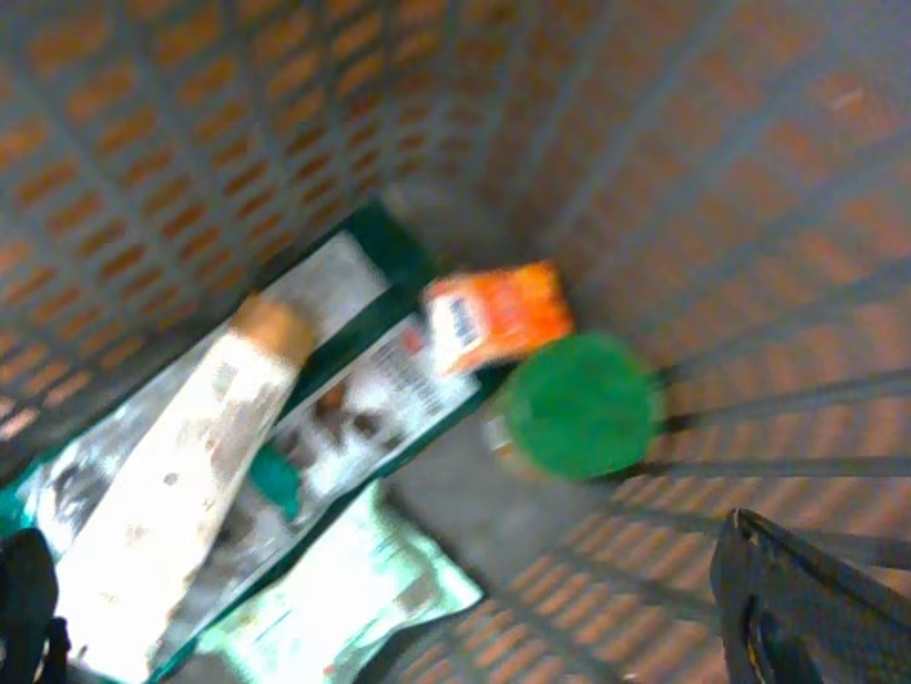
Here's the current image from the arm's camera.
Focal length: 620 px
If the end effector travels 30 centimeters straight along where it's pointed, does it stop short of the green-lidded jar? Answer yes or no.
=> No.
If you want to line up with the orange packet, is it a left or a right move? Tell me briefly.
=> Should be right.
What forward distance along the approach axis separates the fingertips from the orange packet? Answer in a sentence.
=> It's 24.6 centimeters.
need to line the fingers up with the green-lidded jar, which way, left or right? Tell me briefly.
=> Right.
